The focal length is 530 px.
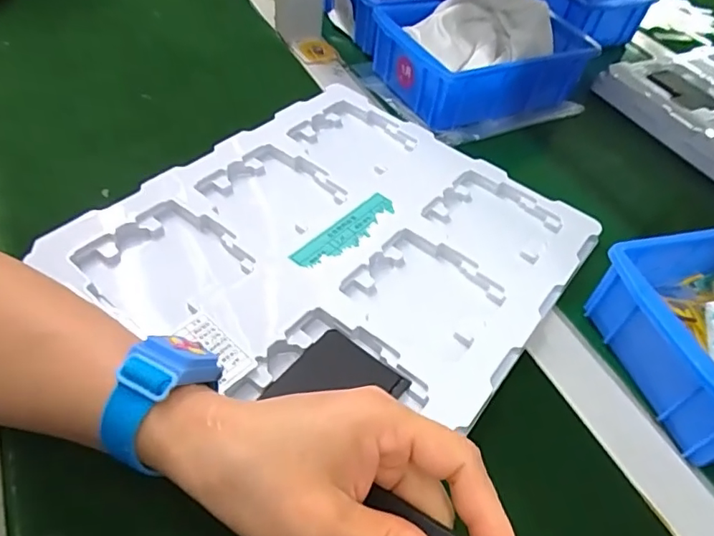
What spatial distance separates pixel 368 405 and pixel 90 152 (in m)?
0.351

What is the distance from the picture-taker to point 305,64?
0.555 meters

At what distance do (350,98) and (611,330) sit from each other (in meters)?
0.306

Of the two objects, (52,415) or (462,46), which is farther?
(462,46)

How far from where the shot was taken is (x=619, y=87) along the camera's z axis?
0.566 metres

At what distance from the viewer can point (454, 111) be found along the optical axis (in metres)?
0.494

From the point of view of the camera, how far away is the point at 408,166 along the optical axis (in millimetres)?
449

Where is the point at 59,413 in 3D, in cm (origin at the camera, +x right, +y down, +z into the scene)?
(-13.3, 6.5, 23.5)

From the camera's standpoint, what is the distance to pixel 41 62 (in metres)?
0.494

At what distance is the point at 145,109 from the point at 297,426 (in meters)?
0.378

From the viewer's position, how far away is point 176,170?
398mm

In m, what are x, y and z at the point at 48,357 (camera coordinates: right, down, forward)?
(-0.135, 0.039, 0.230)

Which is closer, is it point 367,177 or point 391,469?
point 391,469

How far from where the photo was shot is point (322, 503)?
0.185 metres

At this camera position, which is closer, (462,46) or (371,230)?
(371,230)

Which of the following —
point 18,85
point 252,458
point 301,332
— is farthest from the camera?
point 18,85

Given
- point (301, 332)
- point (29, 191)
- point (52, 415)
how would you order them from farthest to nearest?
point (29, 191), point (301, 332), point (52, 415)

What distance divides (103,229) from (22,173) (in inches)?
4.68

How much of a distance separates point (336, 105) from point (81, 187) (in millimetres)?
229

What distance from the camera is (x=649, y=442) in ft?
1.078

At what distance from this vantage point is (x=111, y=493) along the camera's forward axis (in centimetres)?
25.9

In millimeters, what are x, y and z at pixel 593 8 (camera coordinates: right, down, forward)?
(273, -300, 607)

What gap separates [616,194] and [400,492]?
0.417 m
